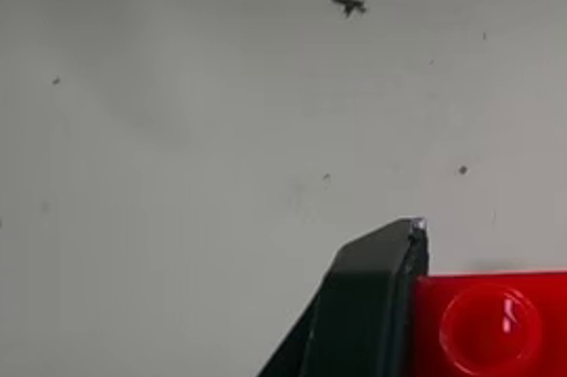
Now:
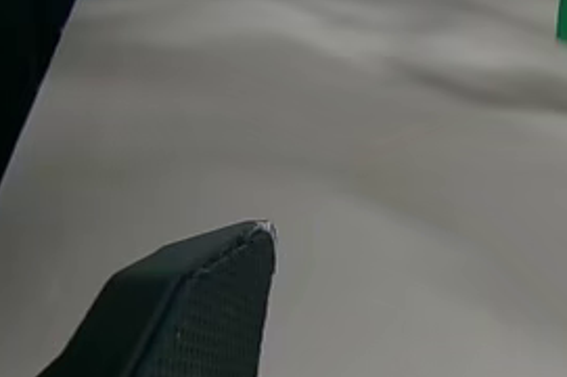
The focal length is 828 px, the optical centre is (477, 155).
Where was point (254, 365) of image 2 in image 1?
on the gripper
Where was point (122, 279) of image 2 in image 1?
on the gripper
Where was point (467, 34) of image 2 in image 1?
out of view
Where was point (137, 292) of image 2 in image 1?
on the gripper
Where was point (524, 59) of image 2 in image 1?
out of view
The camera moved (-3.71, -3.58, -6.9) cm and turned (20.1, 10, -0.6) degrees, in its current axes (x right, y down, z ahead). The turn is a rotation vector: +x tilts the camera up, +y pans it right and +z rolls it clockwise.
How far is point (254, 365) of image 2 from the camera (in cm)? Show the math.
Same point in image 1: it moves with the camera, so can't triangulate
Depth by eye ≈ 9.5 cm
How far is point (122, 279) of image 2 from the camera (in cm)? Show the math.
Same point in image 1: it moves with the camera, so can't triangulate
Depth by eye ≈ 7.7 cm
